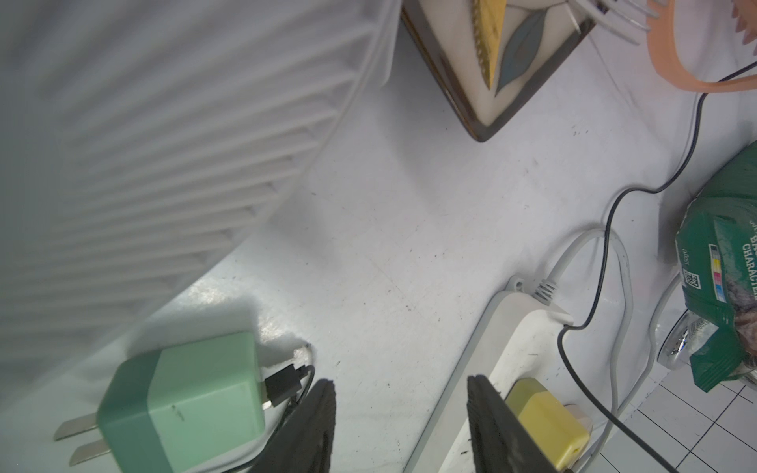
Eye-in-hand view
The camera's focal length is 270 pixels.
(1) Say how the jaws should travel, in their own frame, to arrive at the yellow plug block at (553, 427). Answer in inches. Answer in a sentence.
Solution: The TCP reaches the yellow plug block at (553, 427) after a tool-frame translation of 4.5 in to the right, 4.2 in down and 1.8 in forward.
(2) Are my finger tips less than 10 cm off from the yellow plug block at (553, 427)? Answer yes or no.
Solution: no
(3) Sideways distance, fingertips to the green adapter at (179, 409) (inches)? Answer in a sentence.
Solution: The left/right displacement of the green adapter at (179, 409) relative to the tool tip is 2.9 in to the left.
